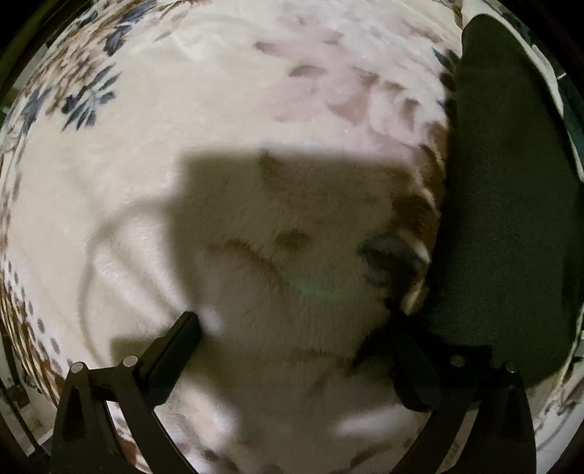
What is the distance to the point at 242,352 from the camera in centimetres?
8.2

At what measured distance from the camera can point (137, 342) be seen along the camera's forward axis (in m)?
0.076

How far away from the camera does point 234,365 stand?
0.271ft

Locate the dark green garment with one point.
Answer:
[511,201]

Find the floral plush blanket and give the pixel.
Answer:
(219,109)

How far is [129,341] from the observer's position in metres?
0.076

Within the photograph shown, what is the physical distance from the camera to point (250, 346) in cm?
8.2

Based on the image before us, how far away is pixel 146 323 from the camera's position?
0.258 feet
